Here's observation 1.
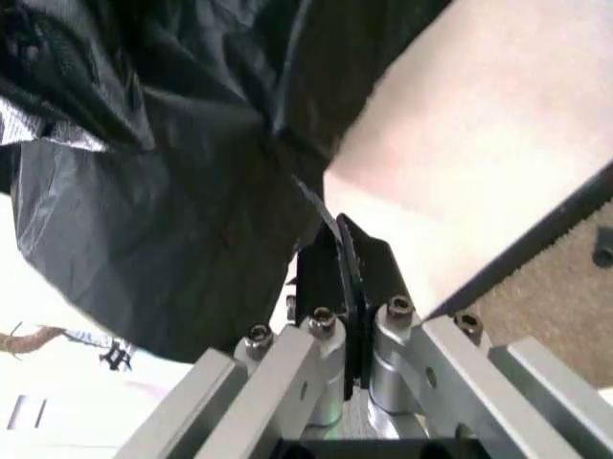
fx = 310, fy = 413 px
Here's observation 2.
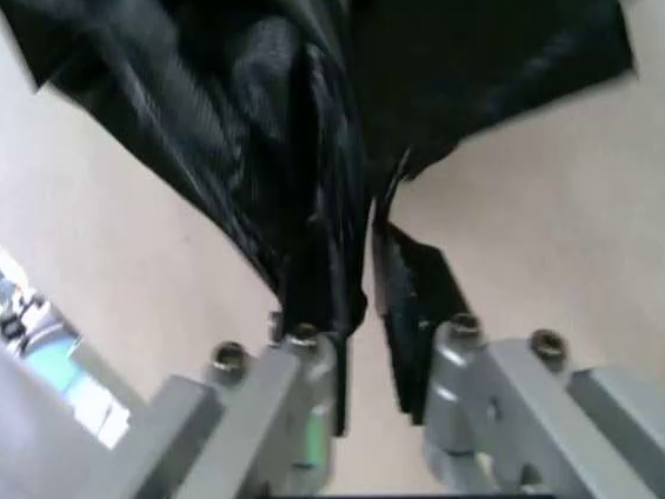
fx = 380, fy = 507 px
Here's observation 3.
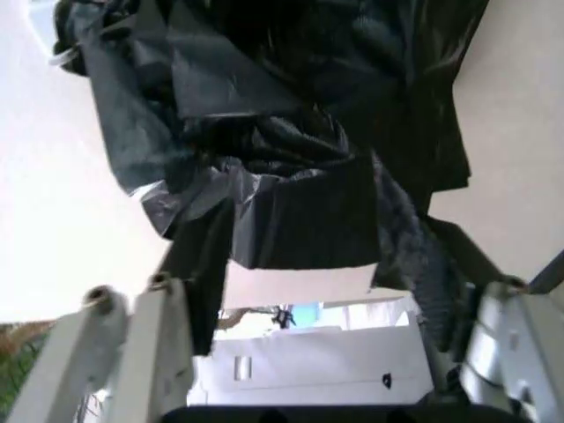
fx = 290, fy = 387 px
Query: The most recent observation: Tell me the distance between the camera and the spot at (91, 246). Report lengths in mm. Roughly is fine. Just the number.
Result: 521
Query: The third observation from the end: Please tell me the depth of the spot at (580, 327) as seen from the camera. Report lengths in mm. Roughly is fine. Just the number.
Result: 449
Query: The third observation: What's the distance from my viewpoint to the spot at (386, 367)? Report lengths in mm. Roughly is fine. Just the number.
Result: 1143
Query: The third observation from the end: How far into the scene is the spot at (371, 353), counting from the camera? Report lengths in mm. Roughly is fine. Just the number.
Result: 97
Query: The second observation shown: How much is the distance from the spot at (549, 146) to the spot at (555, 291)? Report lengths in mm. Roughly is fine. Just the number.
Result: 111
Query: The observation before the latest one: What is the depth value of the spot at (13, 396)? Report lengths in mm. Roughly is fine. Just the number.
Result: 897
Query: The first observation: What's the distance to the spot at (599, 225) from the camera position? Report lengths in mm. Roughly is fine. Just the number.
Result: 446
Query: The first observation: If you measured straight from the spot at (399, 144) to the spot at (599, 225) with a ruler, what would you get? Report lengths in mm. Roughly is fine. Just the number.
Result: 335
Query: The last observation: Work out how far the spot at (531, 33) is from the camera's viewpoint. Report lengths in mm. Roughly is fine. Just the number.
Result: 298
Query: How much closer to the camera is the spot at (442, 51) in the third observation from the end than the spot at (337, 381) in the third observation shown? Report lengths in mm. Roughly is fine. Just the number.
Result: 829
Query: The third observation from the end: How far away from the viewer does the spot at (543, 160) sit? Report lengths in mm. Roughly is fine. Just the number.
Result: 390
